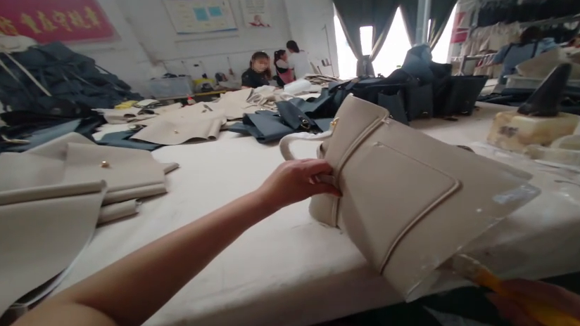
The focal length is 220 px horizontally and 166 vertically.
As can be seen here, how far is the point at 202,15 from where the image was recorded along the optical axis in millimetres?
5280

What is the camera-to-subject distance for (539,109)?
45.4 centimetres

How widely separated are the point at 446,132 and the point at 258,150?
0.666 meters

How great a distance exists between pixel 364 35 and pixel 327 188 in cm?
813.6

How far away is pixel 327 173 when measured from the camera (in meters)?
0.307

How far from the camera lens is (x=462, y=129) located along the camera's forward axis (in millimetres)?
730

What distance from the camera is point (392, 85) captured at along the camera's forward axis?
81.7 cm

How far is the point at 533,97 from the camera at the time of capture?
0.464 m

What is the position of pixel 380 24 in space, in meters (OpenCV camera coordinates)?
(2.542, -5.192, 5.992)

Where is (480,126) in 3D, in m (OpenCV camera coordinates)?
(0.665, -0.169, 0.723)

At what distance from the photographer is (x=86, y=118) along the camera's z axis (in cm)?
89.1

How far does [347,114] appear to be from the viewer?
0.294m

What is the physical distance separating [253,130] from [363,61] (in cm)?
719.3

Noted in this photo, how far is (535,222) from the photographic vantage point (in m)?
0.309

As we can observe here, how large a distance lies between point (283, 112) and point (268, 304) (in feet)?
2.638

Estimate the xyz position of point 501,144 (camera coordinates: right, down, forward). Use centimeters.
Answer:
(55.3, -6.4, 53.7)
